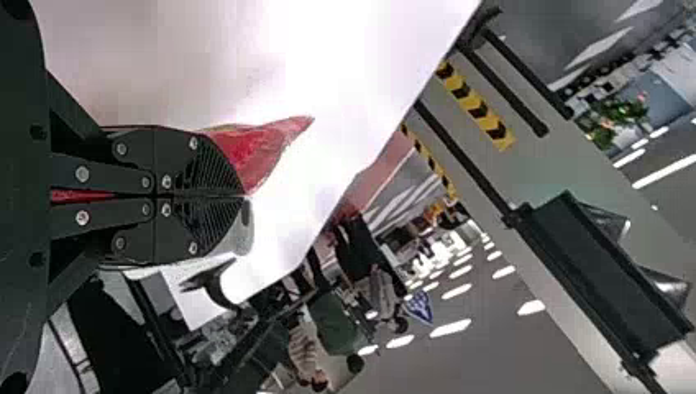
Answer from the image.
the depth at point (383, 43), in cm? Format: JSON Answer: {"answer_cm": 45.4}
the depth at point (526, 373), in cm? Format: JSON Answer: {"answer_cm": 405.7}
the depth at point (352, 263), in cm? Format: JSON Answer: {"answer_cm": 488.6}
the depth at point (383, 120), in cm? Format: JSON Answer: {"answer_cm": 65.6}
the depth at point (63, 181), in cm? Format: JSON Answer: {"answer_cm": 11.5}
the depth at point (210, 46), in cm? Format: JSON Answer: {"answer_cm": 30.0}
